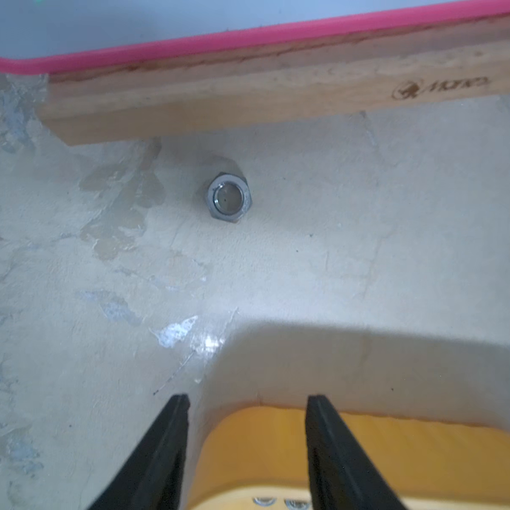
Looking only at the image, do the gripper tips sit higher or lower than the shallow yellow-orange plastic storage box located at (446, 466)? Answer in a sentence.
In the image, the gripper tips appear higher than the shallow yellow-orange plastic storage box located at (446, 466).
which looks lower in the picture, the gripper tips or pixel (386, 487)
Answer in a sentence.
In the picture, pixel (386, 487) appears lower than the gripper tips.
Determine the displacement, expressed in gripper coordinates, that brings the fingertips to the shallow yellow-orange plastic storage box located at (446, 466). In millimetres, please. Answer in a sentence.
In the end effector's own frame, reaching the shallow yellow-orange plastic storage box located at (446, 466) takes a move of 99 mm to the right, 70 mm down and 20 mm forward.
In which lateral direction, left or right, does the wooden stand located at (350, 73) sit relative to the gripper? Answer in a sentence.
Relative to the gripper, the wooden stand located at (350, 73) is on the right.
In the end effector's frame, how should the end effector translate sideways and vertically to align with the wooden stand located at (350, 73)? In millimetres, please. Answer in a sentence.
The in-plane displacement from the gripper axis to the wooden stand located at (350, 73) amounts to 33 mm to the right and 94 mm up.
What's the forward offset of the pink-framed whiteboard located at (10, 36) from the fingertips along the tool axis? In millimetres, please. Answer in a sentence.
Looking down the gripper's axis, the fingertips are behind the pink-framed whiteboard located at (10, 36) by 40 mm.
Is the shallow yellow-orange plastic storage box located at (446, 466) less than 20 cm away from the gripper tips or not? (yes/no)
Yes.
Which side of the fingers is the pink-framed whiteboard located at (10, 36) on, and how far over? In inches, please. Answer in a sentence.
The lateral move that lines the hand up with the pink-framed whiteboard located at (10, 36) is 2.8 in to the left.
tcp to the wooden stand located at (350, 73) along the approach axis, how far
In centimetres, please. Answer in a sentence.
To be level with the wooden stand located at (350, 73), the gripper must still advance 5.0 cm.
